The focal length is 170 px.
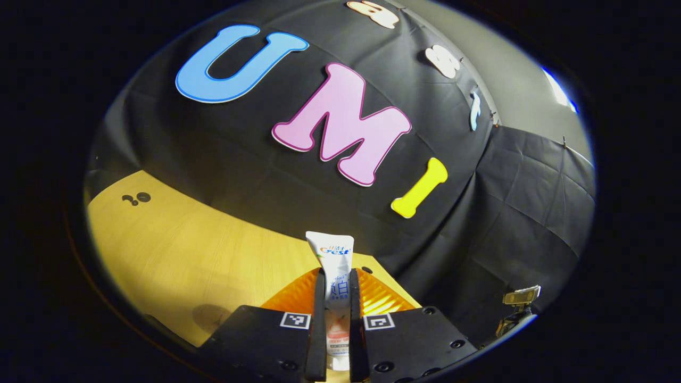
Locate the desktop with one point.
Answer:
(175, 255)

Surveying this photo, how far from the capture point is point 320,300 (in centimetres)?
8.6

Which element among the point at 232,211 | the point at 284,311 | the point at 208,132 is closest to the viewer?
the point at 284,311

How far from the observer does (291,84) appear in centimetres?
32.6

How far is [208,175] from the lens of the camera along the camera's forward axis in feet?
1.253

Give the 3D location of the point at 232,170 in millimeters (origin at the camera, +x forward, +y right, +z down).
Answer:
(401, -302, -82)

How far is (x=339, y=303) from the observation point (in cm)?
9.9

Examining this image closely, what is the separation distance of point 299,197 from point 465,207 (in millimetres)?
822

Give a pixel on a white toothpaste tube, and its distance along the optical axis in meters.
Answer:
(333, 260), 0.129 meters

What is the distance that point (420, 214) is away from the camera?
713mm

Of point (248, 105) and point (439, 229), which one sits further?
point (439, 229)

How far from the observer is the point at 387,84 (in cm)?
39.7

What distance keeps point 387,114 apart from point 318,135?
226 mm

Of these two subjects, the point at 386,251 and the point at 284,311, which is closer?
the point at 284,311

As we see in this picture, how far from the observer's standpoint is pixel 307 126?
15.90 inches

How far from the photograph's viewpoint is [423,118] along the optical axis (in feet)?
1.624

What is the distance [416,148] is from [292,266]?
0.598 metres

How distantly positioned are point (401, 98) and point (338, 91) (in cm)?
21.6

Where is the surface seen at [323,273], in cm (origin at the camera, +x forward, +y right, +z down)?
(12.3, -1.4, 6.9)
